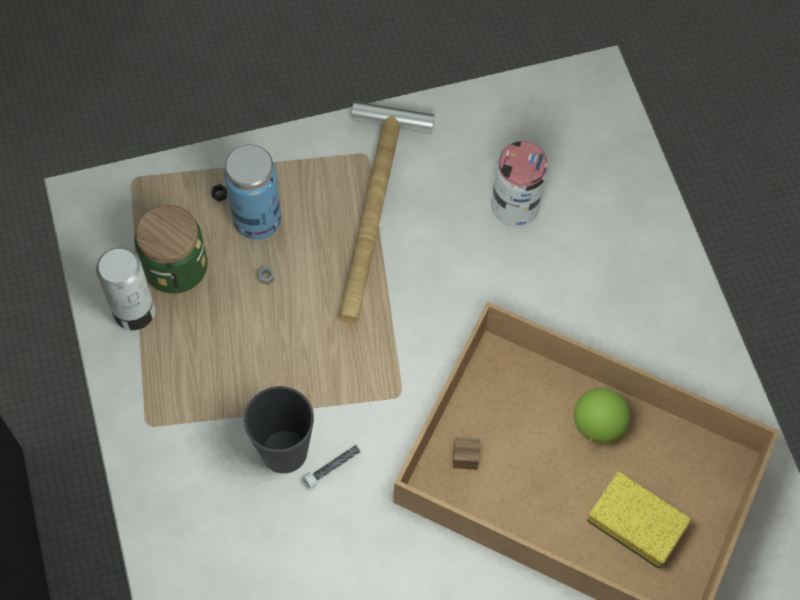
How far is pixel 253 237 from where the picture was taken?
184.7 centimetres

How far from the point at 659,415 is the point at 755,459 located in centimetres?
12.7

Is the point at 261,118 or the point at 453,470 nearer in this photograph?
the point at 453,470

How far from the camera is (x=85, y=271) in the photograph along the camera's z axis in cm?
183.6

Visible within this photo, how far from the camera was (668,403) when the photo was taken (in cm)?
174.0

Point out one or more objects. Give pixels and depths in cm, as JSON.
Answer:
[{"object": "sponge", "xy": [638, 519], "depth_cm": 167.3}, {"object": "cup", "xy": [280, 427], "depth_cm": 173.3}]

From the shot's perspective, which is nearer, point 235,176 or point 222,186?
point 235,176

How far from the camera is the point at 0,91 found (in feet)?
10.004

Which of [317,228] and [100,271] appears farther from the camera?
[317,228]

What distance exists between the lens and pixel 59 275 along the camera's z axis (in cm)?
286.3

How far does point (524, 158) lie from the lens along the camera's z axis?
1.782 meters

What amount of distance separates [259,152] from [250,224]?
10.9cm

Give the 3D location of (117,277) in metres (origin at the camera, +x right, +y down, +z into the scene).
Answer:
(-0.335, -0.027, 1.683)

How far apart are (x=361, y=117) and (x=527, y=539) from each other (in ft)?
2.014

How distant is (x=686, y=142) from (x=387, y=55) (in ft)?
2.206

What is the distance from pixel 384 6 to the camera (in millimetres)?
3162

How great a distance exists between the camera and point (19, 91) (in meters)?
3.050

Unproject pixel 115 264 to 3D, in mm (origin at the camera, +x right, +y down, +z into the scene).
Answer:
(-338, -42, 1690)
